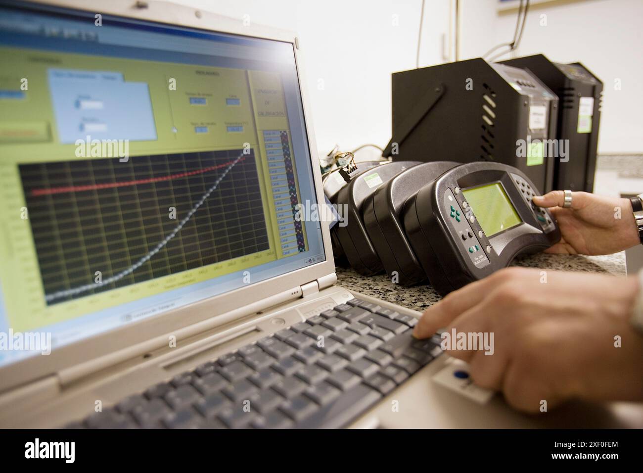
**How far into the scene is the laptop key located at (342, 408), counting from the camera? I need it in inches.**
It's about 9.8 inches away.

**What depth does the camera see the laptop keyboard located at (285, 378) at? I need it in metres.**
Around 0.270 metres.

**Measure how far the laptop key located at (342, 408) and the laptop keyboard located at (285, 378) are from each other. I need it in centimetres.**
About 3.8 centimetres apart.

